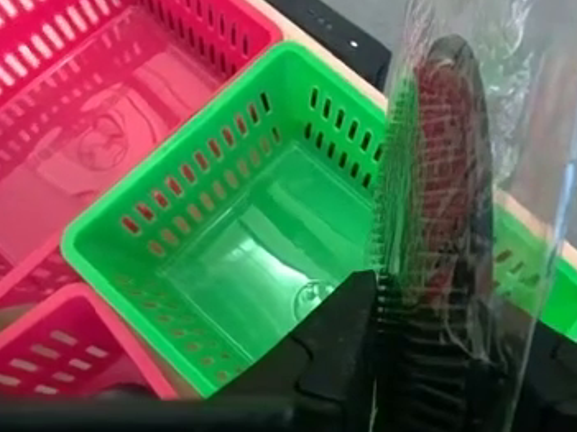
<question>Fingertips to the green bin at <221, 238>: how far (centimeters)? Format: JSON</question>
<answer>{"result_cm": 14.5}</answer>
